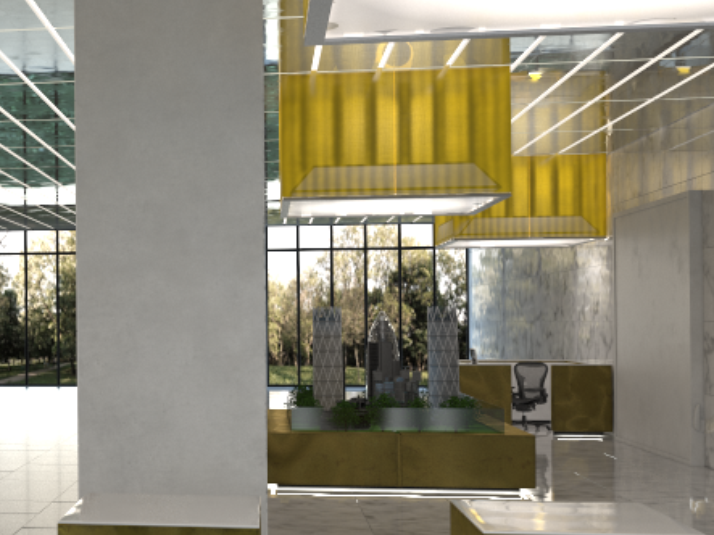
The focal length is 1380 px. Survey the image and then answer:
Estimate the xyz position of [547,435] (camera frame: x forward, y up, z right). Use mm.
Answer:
(30658, -3548, 3790)

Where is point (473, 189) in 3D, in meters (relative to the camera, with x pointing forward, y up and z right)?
(19.95, 1.06, 1.50)

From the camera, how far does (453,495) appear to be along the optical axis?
20.0 m

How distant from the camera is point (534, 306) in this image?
3938 centimetres

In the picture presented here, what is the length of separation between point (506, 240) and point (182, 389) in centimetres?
2056

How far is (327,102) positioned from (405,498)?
5.58 meters

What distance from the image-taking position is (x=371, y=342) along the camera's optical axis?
23.7 meters

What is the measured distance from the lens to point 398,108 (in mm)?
19920

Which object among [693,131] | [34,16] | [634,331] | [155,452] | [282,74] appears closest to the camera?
[155,452]

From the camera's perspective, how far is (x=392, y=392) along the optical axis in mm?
22300

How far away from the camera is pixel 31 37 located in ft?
53.8

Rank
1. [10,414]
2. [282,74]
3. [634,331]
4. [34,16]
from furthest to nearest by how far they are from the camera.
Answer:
1. [10,414]
2. [634,331]
3. [282,74]
4. [34,16]

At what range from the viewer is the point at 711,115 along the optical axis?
80.3ft

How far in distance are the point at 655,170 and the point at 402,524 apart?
12.7m

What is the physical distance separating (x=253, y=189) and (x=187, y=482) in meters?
2.56

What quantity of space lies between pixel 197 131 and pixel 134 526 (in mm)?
4257

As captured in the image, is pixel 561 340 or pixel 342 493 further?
pixel 561 340

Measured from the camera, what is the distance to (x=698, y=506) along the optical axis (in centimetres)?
1947

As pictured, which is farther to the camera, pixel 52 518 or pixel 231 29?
pixel 52 518

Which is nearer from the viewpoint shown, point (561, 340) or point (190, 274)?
point (190, 274)

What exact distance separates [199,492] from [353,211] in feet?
36.4

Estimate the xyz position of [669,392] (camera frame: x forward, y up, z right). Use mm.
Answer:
(26095, -2206, 5219)

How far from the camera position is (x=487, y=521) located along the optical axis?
924 centimetres
